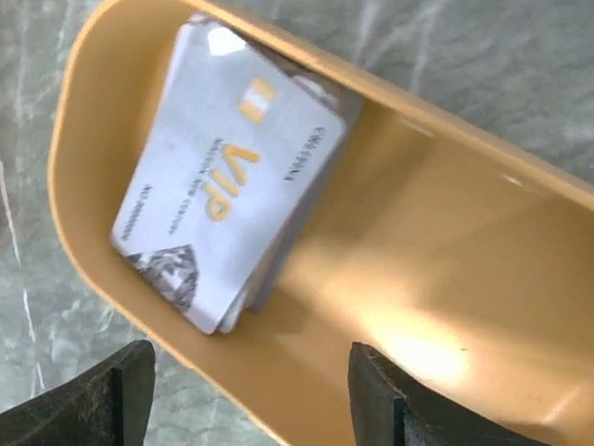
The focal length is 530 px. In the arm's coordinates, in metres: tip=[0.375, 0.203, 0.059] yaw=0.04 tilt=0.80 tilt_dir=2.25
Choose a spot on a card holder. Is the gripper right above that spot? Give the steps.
Card holder: pixel (470, 264)
Going straight down, the gripper lands at: (327, 311)
Offset right in the picture ≈ 0.048 m
Offset up in the picture ≈ 0.022 m
Picture right, in the arm's axes = (cos(yaw), sin(yaw)) = (cos(0.04), sin(0.04)) = (0.999, 0.040)
Picture up, in the arm's axes = (-sin(yaw), cos(yaw)) = (-0.040, 0.999)
Move = offset right × picture right + offset up × picture up = 0.048 × (0.999, 0.040) + 0.022 × (-0.040, 0.999) = (0.047, 0.024) m
Goal = tip + move = (0.375, 0.203) + (0.047, 0.024) = (0.422, 0.227) m
Distance to move = √(0.047² + 0.024²) = 0.053 m
Lined up (within 0.02 m)? 0.053 ≥ 0.02, so no
